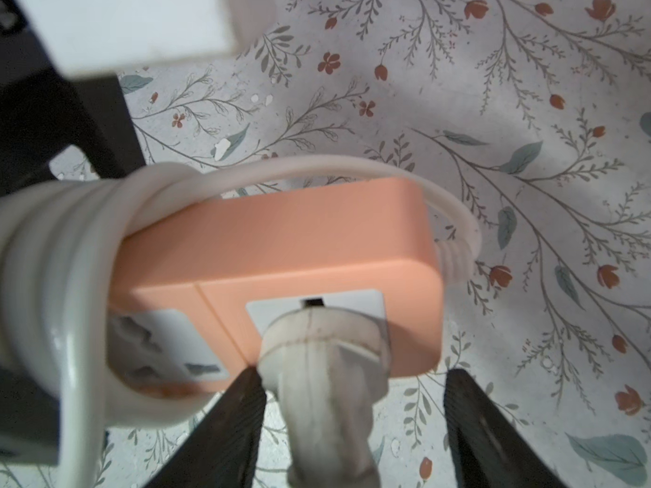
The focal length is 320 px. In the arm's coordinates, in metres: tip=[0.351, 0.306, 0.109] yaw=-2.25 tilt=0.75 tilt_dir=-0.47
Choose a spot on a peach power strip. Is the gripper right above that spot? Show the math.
Peach power strip: at (246, 260)
Where the gripper would land: (356, 388)
Gap right in the image ≈ -0.021 m
Gap up in the image ≈ 0.033 m
Image right, in the arm's axes = (cos(yaw), sin(yaw)) = (cos(-2.25), sin(-2.25)) = (-0.628, -0.778)
Image up, in the arm's axes = (-sin(yaw), cos(yaw)) = (0.778, -0.628)
Move = gap right · image right + gap up · image up = -0.021 · (-0.628, -0.778) + 0.033 · (0.778, -0.628) = (0.039, -0.004) m
Goal = tip + move = (0.351, 0.306) + (0.039, -0.004) = (0.390, 0.302) m
Length of the move = √(0.039² + (-0.004)²) = 0.039 m
Lined up (within 0.02 m)? 0.039 ≥ 0.02, so no
